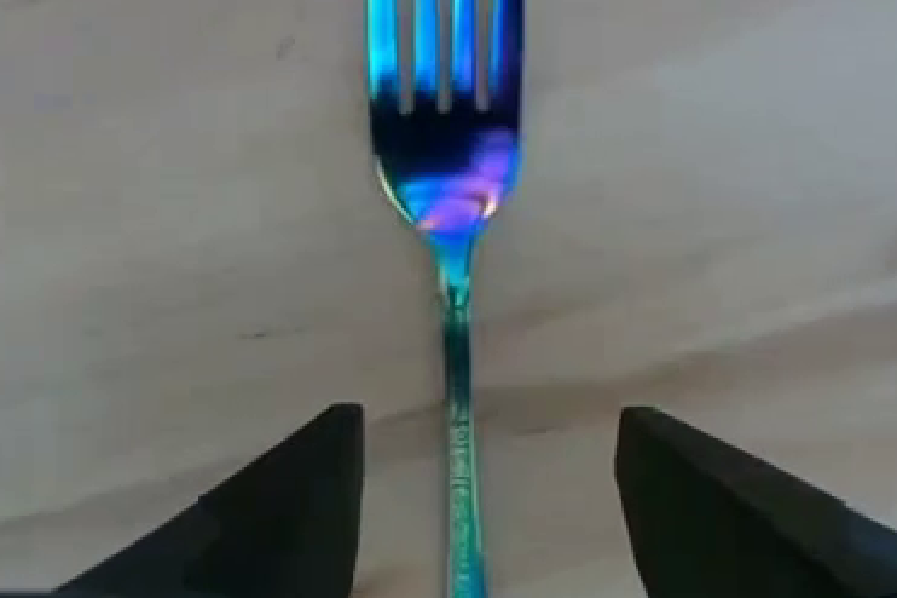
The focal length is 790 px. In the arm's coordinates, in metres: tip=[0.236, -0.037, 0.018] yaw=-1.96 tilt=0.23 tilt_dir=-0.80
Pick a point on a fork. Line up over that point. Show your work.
Fork: at (448, 144)
Where the gripper would land: (439, 385)
Gap right in the picture: about 0.000 m
Gap up in the picture: about 0.041 m
Picture right, in the arm's axes = (cos(yaw), sin(yaw)) = (cos(-1.96), sin(-1.96)) = (-0.379, -0.925)
Picture up, in the arm's axes = (-sin(yaw), cos(yaw)) = (0.925, -0.379)
Move = gap right * picture right + gap up * picture up = 0.000 * (-0.379, -0.925) + 0.041 * (0.925, -0.379) = (0.038, -0.016) m
New position = tip + move = (0.236, -0.037) + (0.038, -0.016) = (0.274, -0.053) m
Distance to move = sqrt(0.038^2 + (-0.016)^2) = 0.041 m
Already lined up (within 0.02 m)? 0.041 >= 0.02, so no
